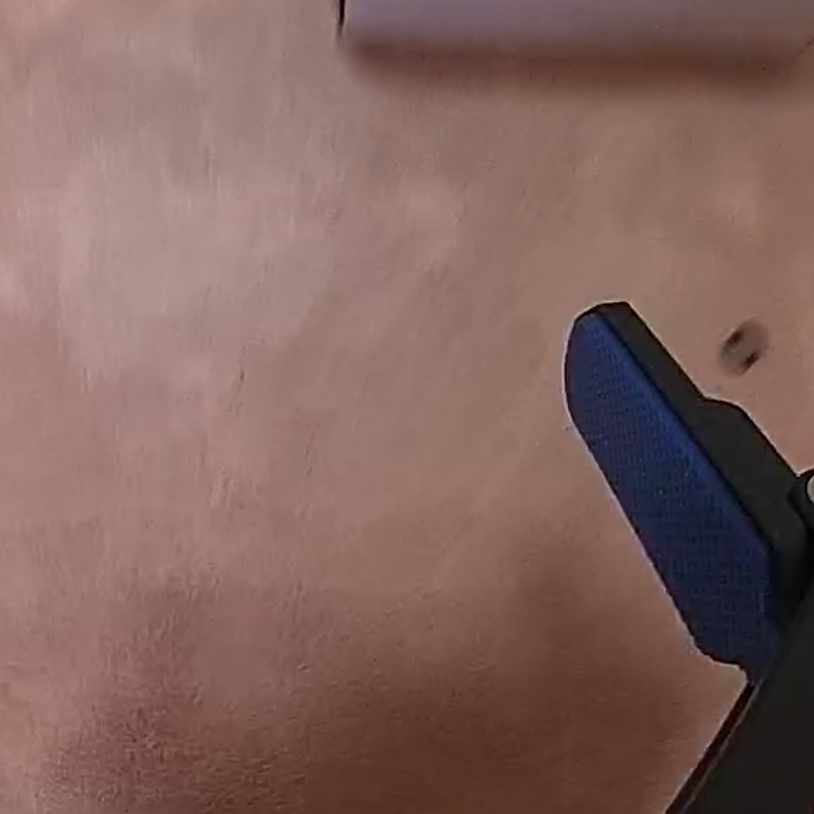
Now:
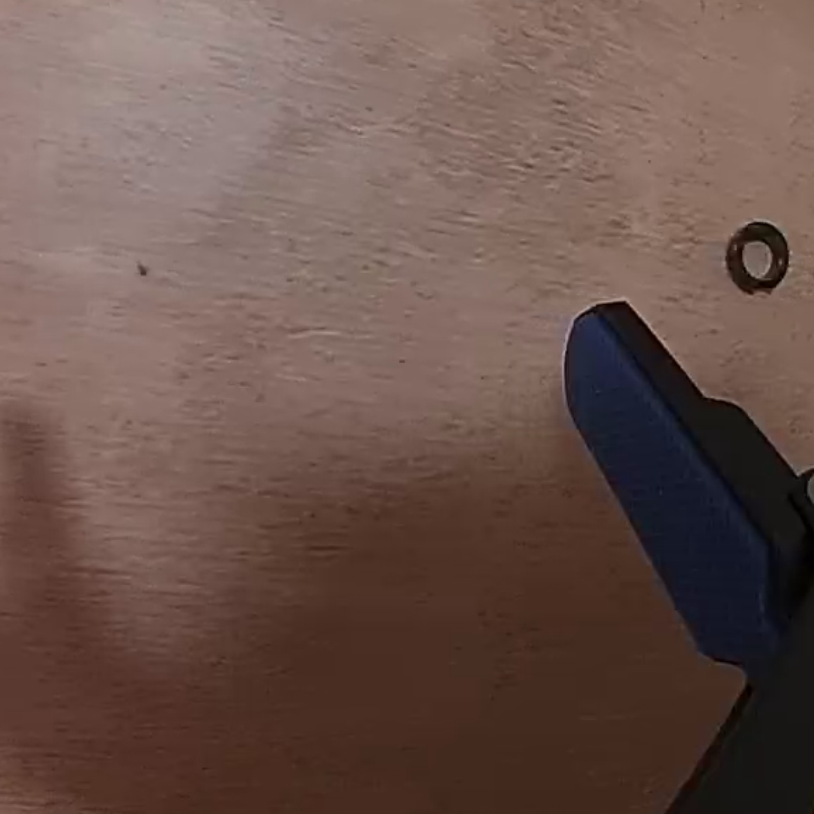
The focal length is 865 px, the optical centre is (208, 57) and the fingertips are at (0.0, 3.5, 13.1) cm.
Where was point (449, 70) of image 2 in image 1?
[434, 265]
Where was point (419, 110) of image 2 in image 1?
[415, 291]
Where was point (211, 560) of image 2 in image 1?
[264, 586]
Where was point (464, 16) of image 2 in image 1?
[446, 230]
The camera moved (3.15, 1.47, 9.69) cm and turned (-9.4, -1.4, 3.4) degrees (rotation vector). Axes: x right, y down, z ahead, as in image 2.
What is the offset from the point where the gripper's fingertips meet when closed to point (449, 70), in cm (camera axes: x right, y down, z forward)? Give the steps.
In image 1: (434, 265)
Lens distortion: too large to triangulate
Depth ≈ 16.3 cm
Right of the camera ≈ 4.7 cm
Down from the camera ≈ 0.3 cm
From the fingertips = (right, down, depth) - fingertips = (4.7, 0.3, 16.3) - (0.0, 3.5, 13.1) = (4.7, -3.2, 3.2) cm
Between the fingers? no
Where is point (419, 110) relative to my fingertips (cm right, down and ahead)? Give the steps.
In image 1: (415, 291)
Lens distortion: too large to triangulate
Depth ≈ 16.2 cm
Right of the camera = (x - centre x) · depth / focal length = (419 - 208) · 16.2 / 865 = 4.0 cm
Down from the camera = (y - centre y) · depth / focal length = (110 - 57) · 16.2 / 865 = 1.0 cm
From the fingertips = (right, down, depth) - fingertips = (4.0, 1.0, 16.2) - (0.0, 3.5, 13.1) = (4.0, -2.5, 3.1) cm
Between the fingers? no
